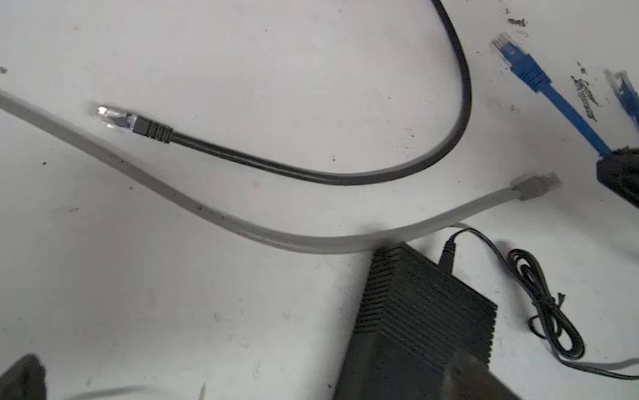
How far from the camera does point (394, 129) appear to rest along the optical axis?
12.38 inches

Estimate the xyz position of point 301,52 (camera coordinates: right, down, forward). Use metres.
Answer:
(-0.015, -0.104, 0.298)

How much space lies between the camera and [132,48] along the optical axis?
0.768 ft

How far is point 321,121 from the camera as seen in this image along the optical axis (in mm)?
285

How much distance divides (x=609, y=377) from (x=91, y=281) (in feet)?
1.09

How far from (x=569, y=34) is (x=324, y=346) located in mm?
434

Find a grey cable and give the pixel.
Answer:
[105, 161]

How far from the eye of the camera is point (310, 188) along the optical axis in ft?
0.86

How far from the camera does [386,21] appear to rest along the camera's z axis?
0.35m

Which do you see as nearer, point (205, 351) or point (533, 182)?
point (205, 351)

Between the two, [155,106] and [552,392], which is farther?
[552,392]

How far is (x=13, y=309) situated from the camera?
0.17 meters

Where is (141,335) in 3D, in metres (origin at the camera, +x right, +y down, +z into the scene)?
(-0.087, 0.060, 0.193)

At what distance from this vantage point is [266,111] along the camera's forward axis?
0.874 ft

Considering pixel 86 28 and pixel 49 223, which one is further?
pixel 86 28

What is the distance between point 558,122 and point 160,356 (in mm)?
383

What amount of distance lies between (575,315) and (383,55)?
0.22 metres

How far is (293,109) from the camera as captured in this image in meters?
0.28
